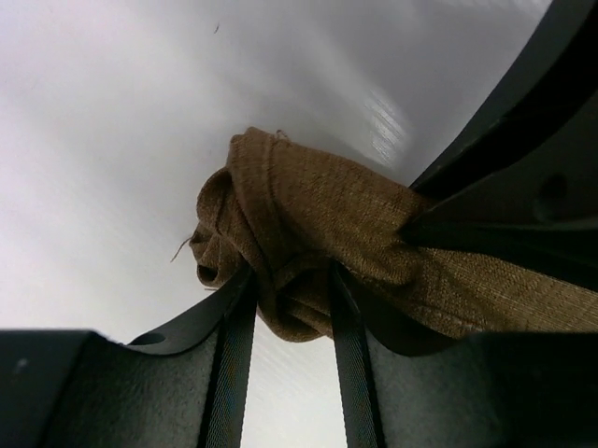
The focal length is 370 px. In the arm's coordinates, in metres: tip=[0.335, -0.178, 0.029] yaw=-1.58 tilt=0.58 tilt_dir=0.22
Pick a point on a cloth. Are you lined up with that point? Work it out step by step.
Cloth: pixel (290, 207)
Spot straight below the gripper: (291, 270)
Offset right in the image ≈ 0.001 m
Offset up in the image ≈ 0.031 m
Image right, in the arm's axes = (cos(yaw), sin(yaw)) = (cos(-1.58), sin(-1.58)) = (-0.009, -1.000)
Image up, in the arm's axes = (-sin(yaw), cos(yaw)) = (1.000, -0.009)
Move = offset right * image right + offset up * image up = 0.001 * (-0.009, -1.000) + 0.031 * (1.000, -0.009) = (0.031, -0.001) m
Target = tip + move = (0.335, -0.178) + (0.031, -0.001) = (0.366, -0.179) m
Distance to move = sqrt(0.031^2 + (-0.001)^2) = 0.031 m
Lined up (within 0.02 m)? 0.031 >= 0.02, so no
